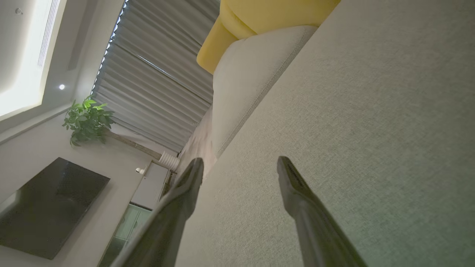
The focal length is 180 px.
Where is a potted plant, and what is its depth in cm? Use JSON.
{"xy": [87, 120], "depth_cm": 289.2}
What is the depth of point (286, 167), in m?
0.097
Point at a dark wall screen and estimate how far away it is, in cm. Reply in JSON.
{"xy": [48, 207], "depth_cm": 191.1}
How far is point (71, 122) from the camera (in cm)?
280.2
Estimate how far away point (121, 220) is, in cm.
205.7
